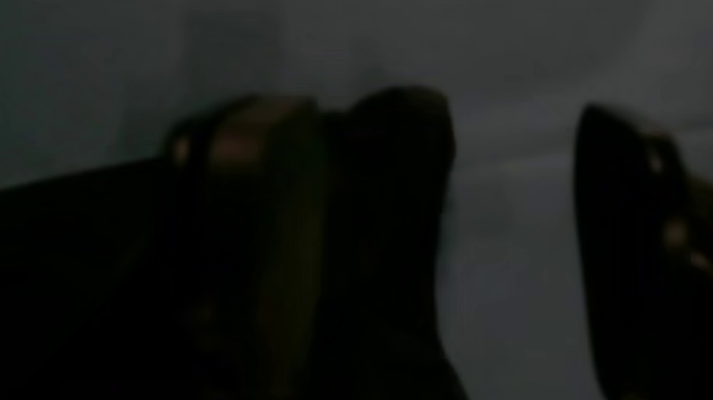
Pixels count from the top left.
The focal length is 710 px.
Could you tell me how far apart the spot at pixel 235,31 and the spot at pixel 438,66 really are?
Roughly 9.6 cm in a straight line.

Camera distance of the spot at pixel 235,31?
Its depth is about 33.8 cm.

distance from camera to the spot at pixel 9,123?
32.4 cm.

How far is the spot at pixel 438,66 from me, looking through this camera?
Maybe 32.7 cm.

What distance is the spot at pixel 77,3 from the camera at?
Looks like 34.6 cm.

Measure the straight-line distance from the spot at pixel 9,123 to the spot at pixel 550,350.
approx 24.7 cm

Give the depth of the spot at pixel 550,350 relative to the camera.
It's 27.8 cm away.

